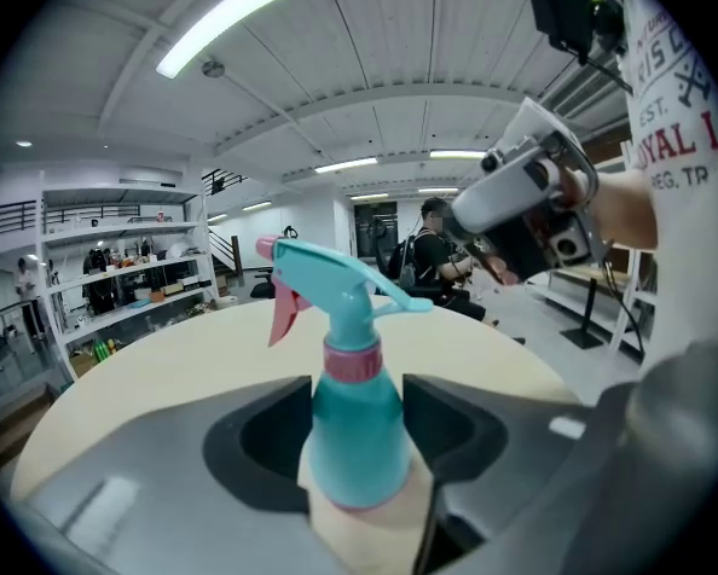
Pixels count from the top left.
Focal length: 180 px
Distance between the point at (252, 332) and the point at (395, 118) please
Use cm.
I get 329.9 centimetres.
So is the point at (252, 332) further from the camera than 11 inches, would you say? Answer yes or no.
yes
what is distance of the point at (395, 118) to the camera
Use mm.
2149 millimetres or so.
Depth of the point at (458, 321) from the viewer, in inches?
Maybe 16.4 inches.
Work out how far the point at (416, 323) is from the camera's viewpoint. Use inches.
Its depth is about 17.4 inches.
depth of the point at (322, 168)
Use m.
That's 3.043 metres.
